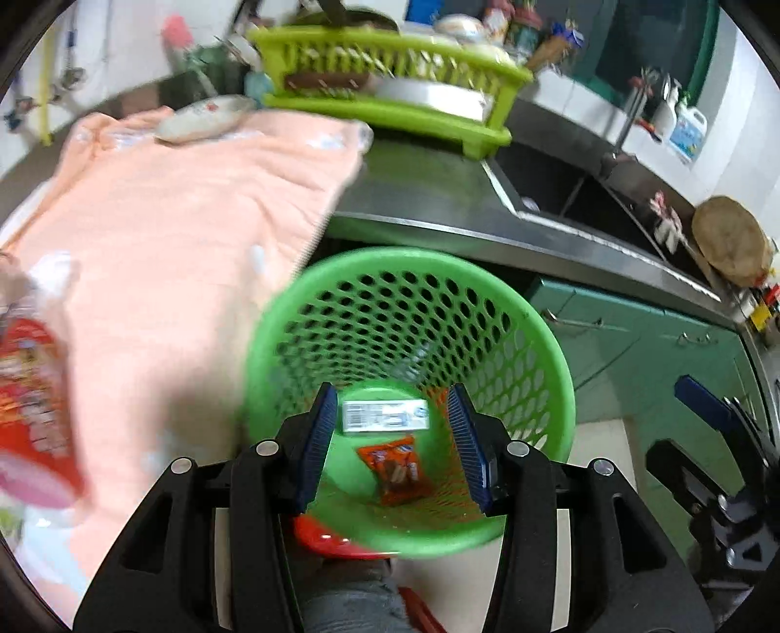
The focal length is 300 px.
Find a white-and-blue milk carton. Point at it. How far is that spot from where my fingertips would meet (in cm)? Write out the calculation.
Where the fingertips would meet: pixel (391, 393), depth ~ 13.1 cm
White-and-blue milk carton: pixel (385, 415), depth ~ 37.6 cm
Ahead = object depth - fingertip depth = 37.6 - 13.1 = 24.5 cm
Right of the fingertips ~ -0.8 cm
Down from the fingertips ~ 9.6 cm
Distance = sqrt(ahead**2 + right**2 + down**2) = sqrt(24.5**2 + (-0.8)**2 + 9.6**2) = 26.3 cm
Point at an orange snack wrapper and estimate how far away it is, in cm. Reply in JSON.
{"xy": [398, 470], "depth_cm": 36.2}
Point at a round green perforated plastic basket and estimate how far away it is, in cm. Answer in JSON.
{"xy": [536, 351], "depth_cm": 26.9}
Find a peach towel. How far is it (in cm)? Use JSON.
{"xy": [185, 234], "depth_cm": 20.9}
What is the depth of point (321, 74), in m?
0.303
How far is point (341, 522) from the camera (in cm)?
14.6
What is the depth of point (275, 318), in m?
0.224
